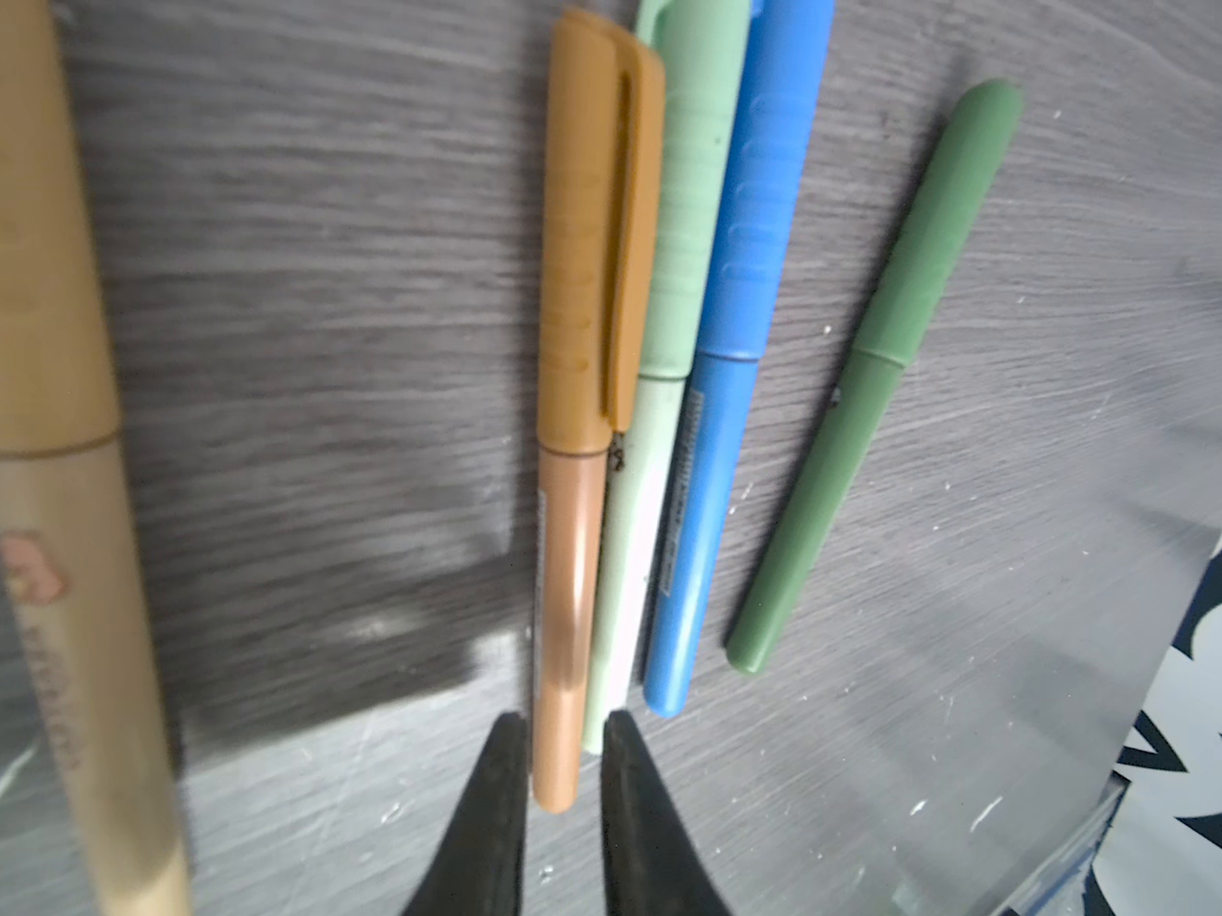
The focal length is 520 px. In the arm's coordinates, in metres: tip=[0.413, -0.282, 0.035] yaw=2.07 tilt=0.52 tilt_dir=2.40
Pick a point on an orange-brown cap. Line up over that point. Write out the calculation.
Orange-brown cap: at (592, 225)
Where the gripper would land: (531, 711)
Gap right in the picture ≈ 0.007 m
Gap up in the picture ≈ 0.083 m
Picture right, in the arm's axes = (cos(yaw), sin(yaw)) = (cos(2.07), sin(2.07)) = (-0.479, 0.878)
Picture up, in the arm's axes = (-sin(yaw), cos(yaw)) = (-0.878, -0.479)
Move = gap right × picture right + gap up × picture up = 0.007 × (-0.479, 0.878) + 0.083 × (-0.878, -0.479) = (-0.076, -0.034) m
New position = tip + move = (0.413, -0.282) + (-0.076, -0.034) = (0.337, -0.316) m
Length of the move = √((-0.076)² + (-0.034)²) = 0.083 m
Lined up already (within 0.02 m)? 0.083 ≥ 0.02, so no
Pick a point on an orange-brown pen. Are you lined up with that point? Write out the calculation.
Orange-brown pen: at (567, 527)
Where the gripper would land: (531, 711)
Gap right in the picture ≈ 0.006 m
Gap up in the picture ≈ 0.038 m
Picture right, in the arm's axes = (cos(yaw), sin(yaw)) = (cos(2.07), sin(2.07)) = (-0.479, 0.878)
Picture up, in the arm's axes = (-sin(yaw), cos(yaw)) = (-0.878, -0.479)
Move = gap right × picture right + gap up × picture up = 0.006 × (-0.479, 0.878) + 0.038 × (-0.878, -0.479) = (-0.036, -0.013) m
New position = tip + move = (0.413, -0.282) + (-0.036, -0.013) = (0.377, -0.295) m
Length of the move = √((-0.036)² + (-0.013)²) = 0.038 m
Lined up (within 0.02 m)? 0.038 ≥ 0.02, so no
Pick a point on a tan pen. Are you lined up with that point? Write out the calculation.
Tan pen: at (33, 486)
Where the gripper would land: (531, 711)
Gap right in the picture ≈ -0.059 m
Gap up in the picture ≈ 0.056 m
Picture right, in the arm's axes = (cos(yaw), sin(yaw)) = (cos(2.07), sin(2.07)) = (-0.479, 0.878)
Picture up, in the arm's axes = (-sin(yaw), cos(yaw)) = (-0.878, -0.479)
Move = gap right × picture right + gap up × picture up = -0.059 × (-0.479, 0.878) + 0.056 × (-0.878, -0.479) = (-0.021, -0.079) m
New position = tip + move = (0.413, -0.282) + (-0.021, -0.079) = (0.392, -0.361) m
Length of the move = √((-0.021)² + (-0.079)²) = 0.082 m
Lined up (within 0.02 m)? 0.082 ≥ 0.02, so no
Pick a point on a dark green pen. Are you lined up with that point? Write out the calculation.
Dark green pen: at (836, 453)
Where the gripper would land: (531, 711)
Gap right in the picture ≈ 0.080 m
Gap up in the picture ≈ 0.038 m
Picture right, in the arm's axes = (cos(yaw), sin(yaw)) = (cos(2.07), sin(2.07)) = (-0.479, 0.878)
Picture up, in the arm's axes = (-sin(yaw), cos(yaw)) = (-0.878, -0.479)
Move = gap right × picture right + gap up × picture up = 0.080 × (-0.479, 0.878) + 0.038 × (-0.878, -0.479) = (-0.072, 0.052) m
New position = tip + move = (0.413, -0.282) + (-0.072, 0.052) = (0.341, -0.230) m
Length of the move = √((-0.072)² + 0.052²) = 0.089 m
Lined up (within 0.02 m)? 0.089 ≥ 0.02, so no
